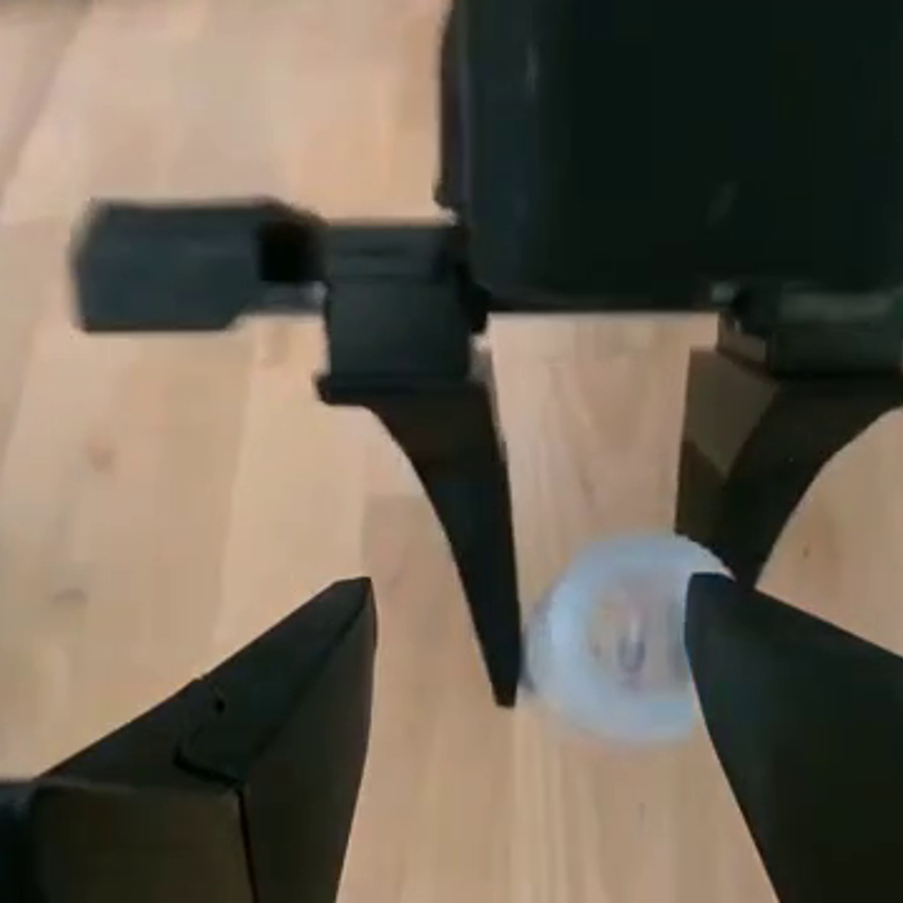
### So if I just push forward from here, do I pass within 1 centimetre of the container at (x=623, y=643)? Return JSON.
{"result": false}

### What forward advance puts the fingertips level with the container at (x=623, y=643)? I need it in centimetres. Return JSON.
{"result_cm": 2.1}

